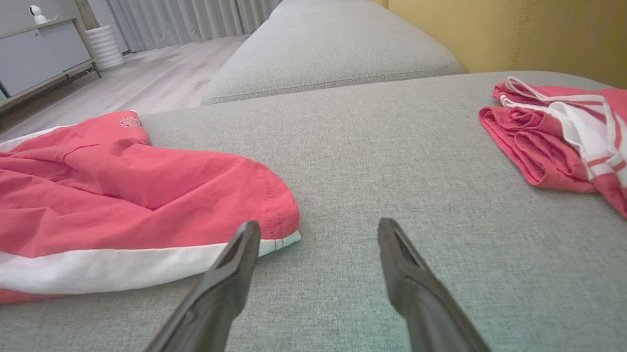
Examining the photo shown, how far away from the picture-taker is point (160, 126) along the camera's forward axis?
1.164 ft

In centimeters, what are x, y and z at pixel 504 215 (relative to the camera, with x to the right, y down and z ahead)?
(11.6, 2.4, 17.4)

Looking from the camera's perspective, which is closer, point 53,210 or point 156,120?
point 53,210

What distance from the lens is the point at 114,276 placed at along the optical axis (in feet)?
0.508

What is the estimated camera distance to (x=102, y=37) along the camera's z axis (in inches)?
109.12

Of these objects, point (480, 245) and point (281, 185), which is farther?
point (281, 185)

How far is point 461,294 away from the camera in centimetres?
13.9

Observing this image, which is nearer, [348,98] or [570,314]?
[570,314]

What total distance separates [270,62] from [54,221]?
1.769 ft

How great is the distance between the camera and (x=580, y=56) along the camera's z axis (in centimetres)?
47.4

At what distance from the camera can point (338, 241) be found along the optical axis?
17.2cm

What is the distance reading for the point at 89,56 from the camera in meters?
2.561

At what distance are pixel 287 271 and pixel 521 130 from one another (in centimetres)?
20.2

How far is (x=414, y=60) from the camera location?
0.581 m

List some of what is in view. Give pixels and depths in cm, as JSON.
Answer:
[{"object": "yellow backrest", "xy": [528, 16], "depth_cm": 46.9}, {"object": "garment", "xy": [112, 206], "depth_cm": 19.3}]

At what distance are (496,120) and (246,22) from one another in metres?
3.678

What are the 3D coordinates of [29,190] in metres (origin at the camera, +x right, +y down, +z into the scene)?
(-0.222, 0.011, 0.222)

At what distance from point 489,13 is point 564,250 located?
53.0 centimetres
